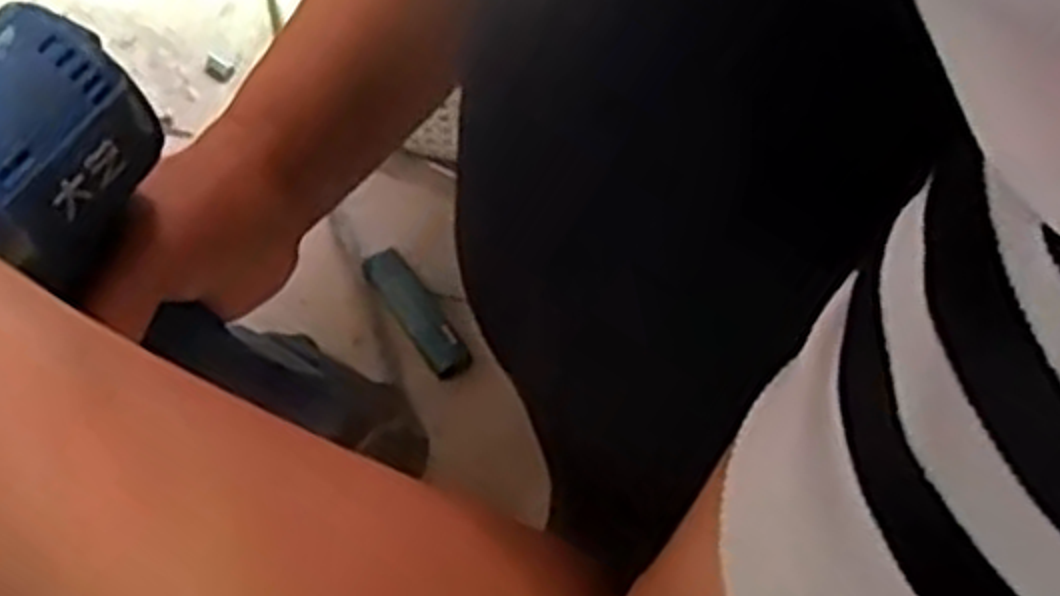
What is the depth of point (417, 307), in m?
0.644
